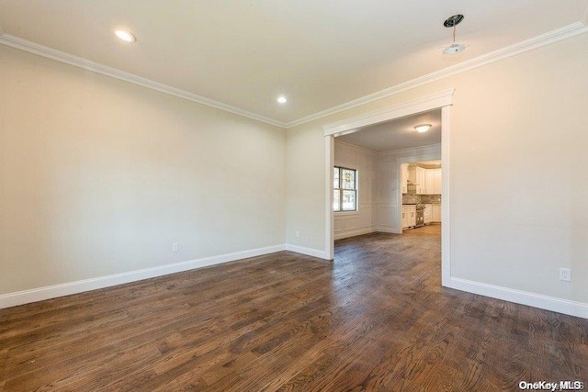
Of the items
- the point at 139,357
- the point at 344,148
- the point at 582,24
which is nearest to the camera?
the point at 139,357

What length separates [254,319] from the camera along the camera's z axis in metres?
2.26

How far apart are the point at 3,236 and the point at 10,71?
1746 millimetres

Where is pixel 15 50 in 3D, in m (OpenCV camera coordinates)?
(-2.98, -1.55, 2.54)

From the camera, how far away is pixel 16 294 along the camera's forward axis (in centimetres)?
253

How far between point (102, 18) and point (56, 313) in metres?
2.89

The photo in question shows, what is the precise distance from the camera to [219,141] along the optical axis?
4.18m

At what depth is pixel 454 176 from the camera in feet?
9.72

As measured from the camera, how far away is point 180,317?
2312 millimetres

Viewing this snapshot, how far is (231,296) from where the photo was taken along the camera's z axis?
2779 mm

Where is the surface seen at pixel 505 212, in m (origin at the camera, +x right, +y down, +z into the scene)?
(2.36, 0.18, 2.65)

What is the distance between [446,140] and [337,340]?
2.68 meters

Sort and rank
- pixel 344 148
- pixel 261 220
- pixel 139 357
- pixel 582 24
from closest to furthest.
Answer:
1. pixel 139 357
2. pixel 582 24
3. pixel 261 220
4. pixel 344 148

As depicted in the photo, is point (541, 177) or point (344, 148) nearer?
point (541, 177)

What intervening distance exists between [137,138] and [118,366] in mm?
2771

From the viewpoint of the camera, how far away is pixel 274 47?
2.60 meters

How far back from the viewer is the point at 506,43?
252cm

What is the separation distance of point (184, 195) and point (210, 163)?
0.70 m

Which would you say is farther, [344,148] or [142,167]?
[344,148]

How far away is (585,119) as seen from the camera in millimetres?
2258

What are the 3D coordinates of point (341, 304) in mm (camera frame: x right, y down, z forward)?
(512, 1174, 2574)

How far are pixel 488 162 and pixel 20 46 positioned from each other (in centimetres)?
532

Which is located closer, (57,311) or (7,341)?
(7,341)
